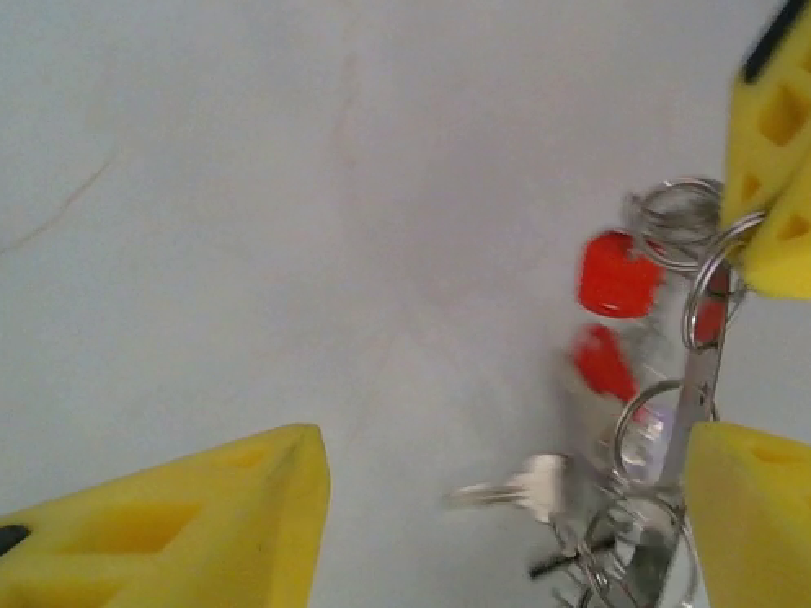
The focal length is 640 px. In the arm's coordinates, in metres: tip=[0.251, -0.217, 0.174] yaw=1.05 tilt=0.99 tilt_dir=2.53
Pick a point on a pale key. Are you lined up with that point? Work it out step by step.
Pale key: at (521, 489)
Spot straight below the gripper: (449, 540)
Offset right in the image ~ 0.027 m
Offset up in the image ~ 0.017 m
Image right, in the arm's axes = (cos(yaw), sin(yaw)) = (cos(1.05), sin(1.05)) = (0.498, 0.867)
Image up, in the arm's axes = (-sin(yaw), cos(yaw)) = (-0.867, 0.498)
Move = offset right * image right + offset up * image up = 0.027 * (0.498, 0.867) + 0.017 * (-0.867, 0.498) = (-0.001, 0.032) m
New position = tip + move = (0.251, -0.217) + (-0.001, 0.032) = (0.250, -0.185) m
Length of the move = sqrt((-0.001)**2 + 0.032**2) = 0.032 m
Lined up (within 0.02 m)? 0.032 >= 0.02, so no
